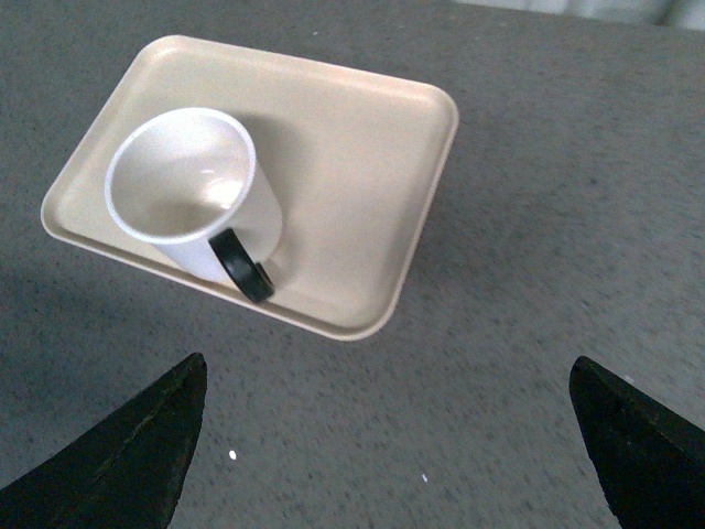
To land on the handle, should the mug move up or down on screen?
down

Would the robot find the mug narrow enough for its fingers, which open to 10 inches? (Y/N)
Y

answer left or right: which way must the mug move to be horizontally centred in the image?
right

